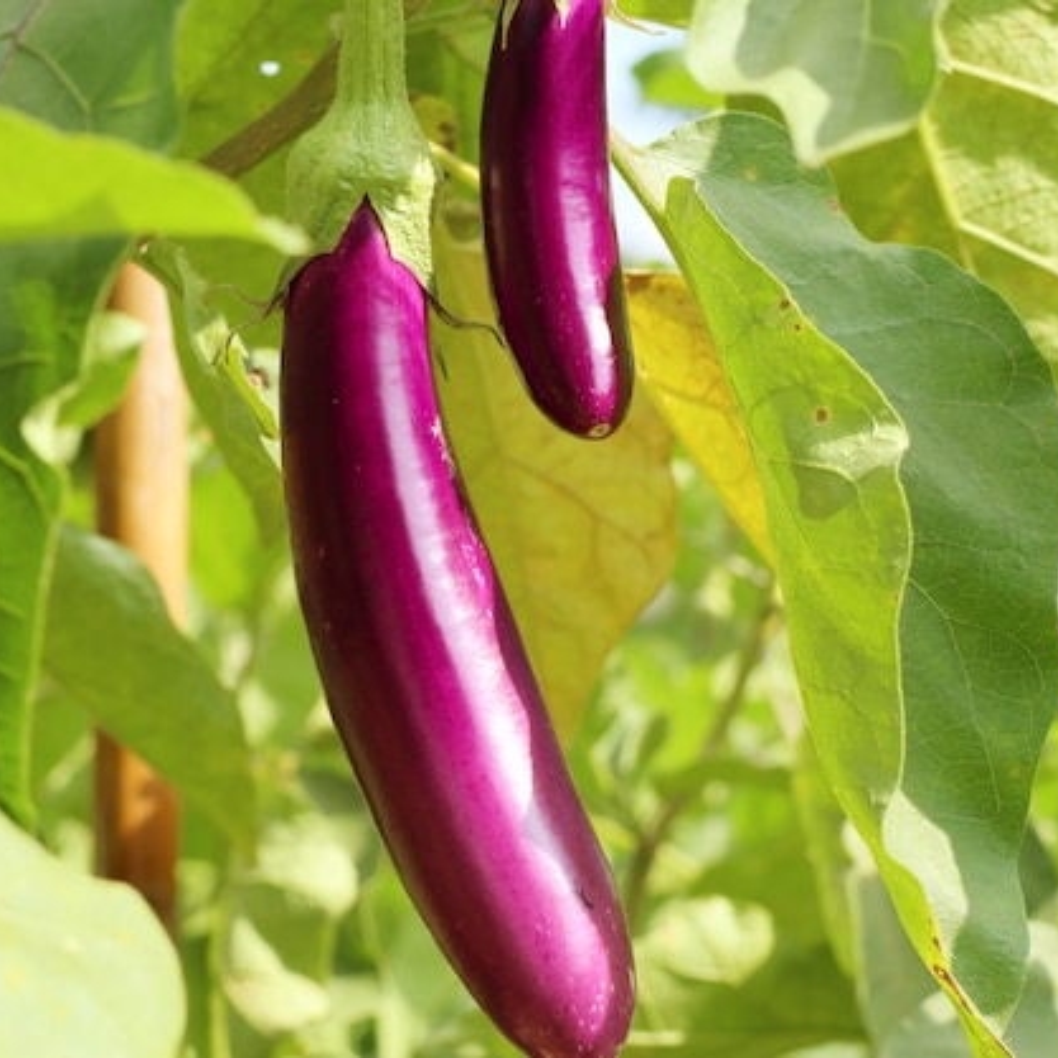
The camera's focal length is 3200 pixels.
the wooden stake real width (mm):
26
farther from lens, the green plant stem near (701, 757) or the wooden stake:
green plant stem
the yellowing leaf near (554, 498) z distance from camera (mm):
845
